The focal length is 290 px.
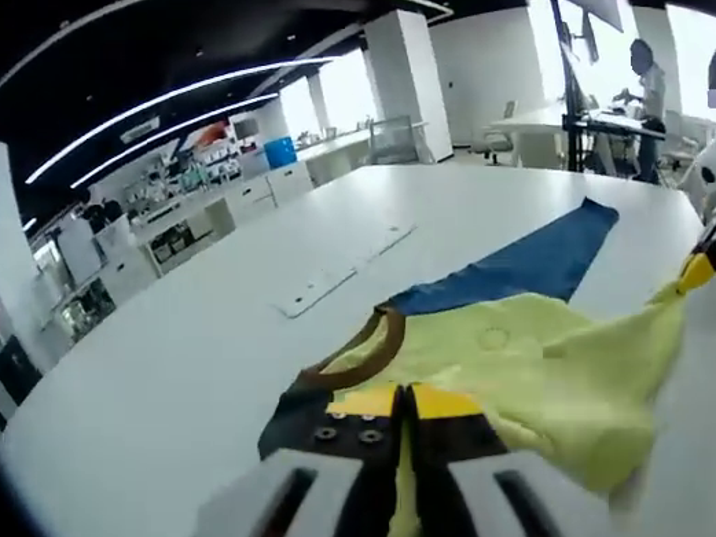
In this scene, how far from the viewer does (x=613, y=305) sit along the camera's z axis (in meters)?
0.232

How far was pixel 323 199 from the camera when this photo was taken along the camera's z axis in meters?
0.915

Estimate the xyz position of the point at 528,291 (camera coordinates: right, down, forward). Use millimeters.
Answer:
(200, 29, 300)

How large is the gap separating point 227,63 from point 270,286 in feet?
17.683

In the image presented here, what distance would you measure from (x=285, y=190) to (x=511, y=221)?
2230 mm

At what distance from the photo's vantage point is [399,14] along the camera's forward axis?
3176 mm

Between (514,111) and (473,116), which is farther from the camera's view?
(473,116)

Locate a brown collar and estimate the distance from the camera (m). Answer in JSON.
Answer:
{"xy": [362, 355], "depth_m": 0.296}

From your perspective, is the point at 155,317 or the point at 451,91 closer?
the point at 155,317

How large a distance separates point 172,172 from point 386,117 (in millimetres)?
4453

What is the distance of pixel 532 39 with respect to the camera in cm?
290.8

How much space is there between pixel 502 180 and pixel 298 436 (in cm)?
71.8

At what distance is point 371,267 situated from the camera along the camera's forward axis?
0.464 m

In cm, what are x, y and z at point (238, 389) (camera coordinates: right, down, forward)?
(-14.8, 14.3, 30.7)

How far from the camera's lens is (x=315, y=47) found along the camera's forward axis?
14.817ft

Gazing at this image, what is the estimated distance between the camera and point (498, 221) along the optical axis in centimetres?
47.5

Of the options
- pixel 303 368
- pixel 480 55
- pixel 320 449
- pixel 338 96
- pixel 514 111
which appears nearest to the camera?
pixel 320 449

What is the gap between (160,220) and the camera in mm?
2494
